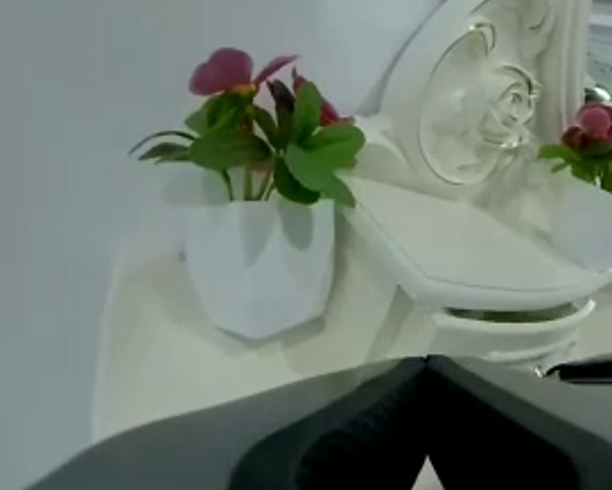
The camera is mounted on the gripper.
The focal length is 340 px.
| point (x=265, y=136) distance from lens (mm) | 162 |
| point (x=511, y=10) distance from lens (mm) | 188 |
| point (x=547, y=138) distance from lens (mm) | 262 |
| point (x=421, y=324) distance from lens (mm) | 152 |
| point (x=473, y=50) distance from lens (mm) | 200 |
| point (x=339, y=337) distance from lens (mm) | 206 |
